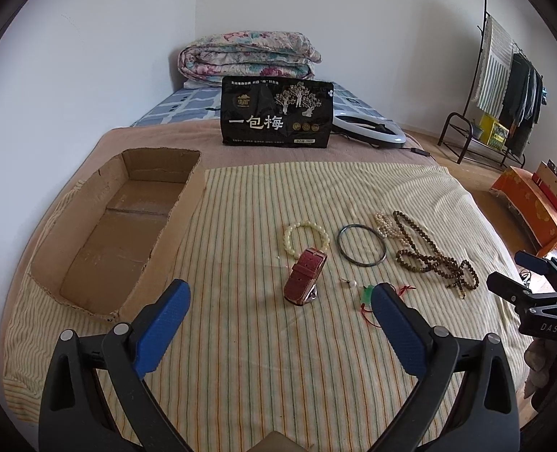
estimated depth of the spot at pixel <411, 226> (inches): 12.2
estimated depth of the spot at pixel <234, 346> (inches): 7.3
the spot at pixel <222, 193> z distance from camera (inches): 13.1
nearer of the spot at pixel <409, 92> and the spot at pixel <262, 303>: spot at pixel <262, 303>
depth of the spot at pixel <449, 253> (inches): 10.8
